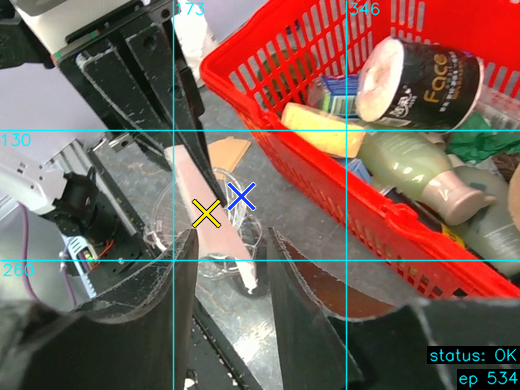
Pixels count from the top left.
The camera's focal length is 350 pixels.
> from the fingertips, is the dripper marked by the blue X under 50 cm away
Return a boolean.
true
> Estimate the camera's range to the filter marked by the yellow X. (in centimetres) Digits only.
22.1
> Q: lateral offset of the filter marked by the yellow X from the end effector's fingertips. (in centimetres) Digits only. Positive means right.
-1.6
